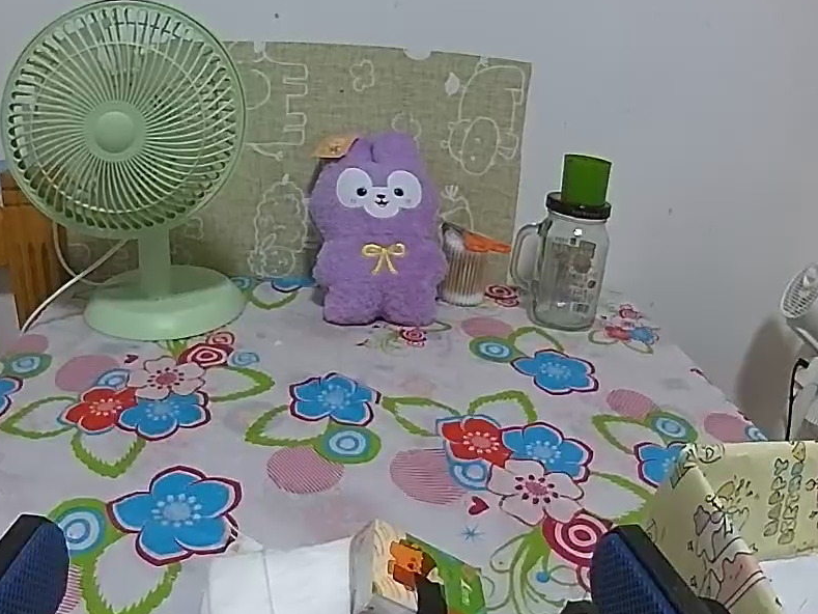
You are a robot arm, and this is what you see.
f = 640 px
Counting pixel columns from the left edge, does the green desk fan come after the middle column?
no

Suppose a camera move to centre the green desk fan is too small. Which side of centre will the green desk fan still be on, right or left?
left

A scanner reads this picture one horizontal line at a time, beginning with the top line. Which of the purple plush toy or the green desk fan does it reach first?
the green desk fan

